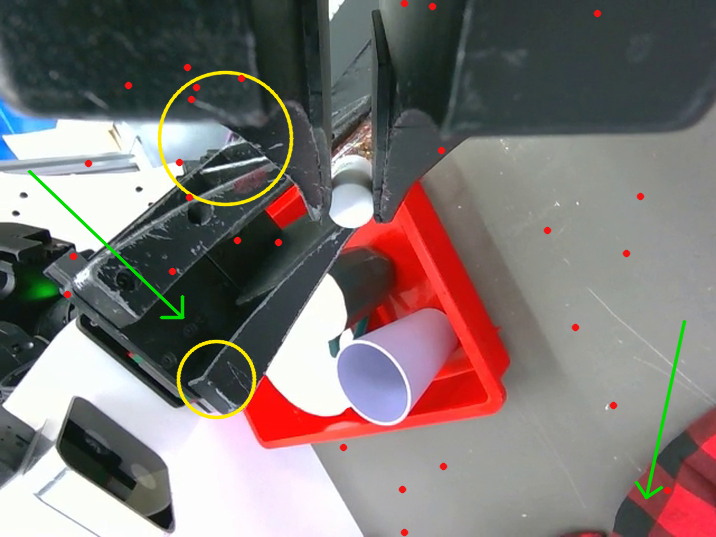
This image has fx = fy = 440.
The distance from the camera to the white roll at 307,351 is 62.5 cm.
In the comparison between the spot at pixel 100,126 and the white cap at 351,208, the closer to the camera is the white cap at 351,208.
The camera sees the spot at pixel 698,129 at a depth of 31.7 cm.
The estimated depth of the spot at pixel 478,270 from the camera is 45.6 cm.
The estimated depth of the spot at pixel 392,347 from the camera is 40.0 cm.
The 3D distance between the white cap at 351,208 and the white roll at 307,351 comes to 51.8 cm.
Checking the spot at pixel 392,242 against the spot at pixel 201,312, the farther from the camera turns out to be the spot at pixel 392,242.
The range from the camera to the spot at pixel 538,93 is 3.3 cm.
